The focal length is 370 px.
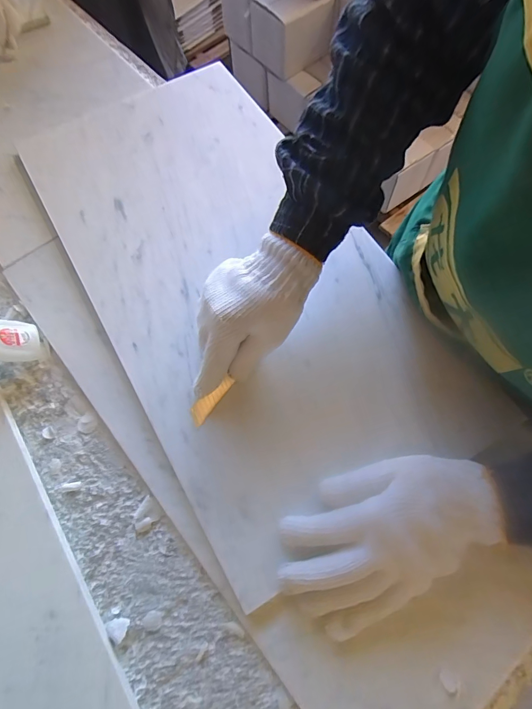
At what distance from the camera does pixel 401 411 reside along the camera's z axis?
353 millimetres

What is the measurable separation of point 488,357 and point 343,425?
13.9 centimetres

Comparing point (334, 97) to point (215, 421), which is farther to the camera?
point (215, 421)

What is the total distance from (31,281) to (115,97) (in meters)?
0.290

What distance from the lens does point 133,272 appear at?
42.2 cm

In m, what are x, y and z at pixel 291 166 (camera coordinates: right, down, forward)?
(0.021, -0.147, 0.296)

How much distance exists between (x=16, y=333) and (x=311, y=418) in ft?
1.025

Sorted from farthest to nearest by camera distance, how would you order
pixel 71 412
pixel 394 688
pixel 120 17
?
pixel 120 17
pixel 71 412
pixel 394 688

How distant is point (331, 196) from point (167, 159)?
10.94 inches

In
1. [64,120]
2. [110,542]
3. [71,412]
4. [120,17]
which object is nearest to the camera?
[110,542]

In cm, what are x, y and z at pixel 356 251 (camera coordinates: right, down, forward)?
(9.8, -10.9, 39.8)

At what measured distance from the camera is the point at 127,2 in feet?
2.474

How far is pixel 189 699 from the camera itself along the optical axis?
11.62 inches

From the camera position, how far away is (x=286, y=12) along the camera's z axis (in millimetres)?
1168

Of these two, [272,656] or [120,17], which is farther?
[120,17]

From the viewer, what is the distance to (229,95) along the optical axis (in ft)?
1.696

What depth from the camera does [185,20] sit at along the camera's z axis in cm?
156.1

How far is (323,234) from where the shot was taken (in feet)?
1.019

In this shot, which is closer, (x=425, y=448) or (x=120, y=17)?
(x=425, y=448)

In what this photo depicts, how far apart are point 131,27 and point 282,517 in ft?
3.239

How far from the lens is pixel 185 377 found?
1.219 feet

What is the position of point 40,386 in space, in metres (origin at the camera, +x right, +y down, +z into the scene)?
(-0.233, 0.035, 0.395)

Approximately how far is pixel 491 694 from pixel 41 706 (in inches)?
13.79
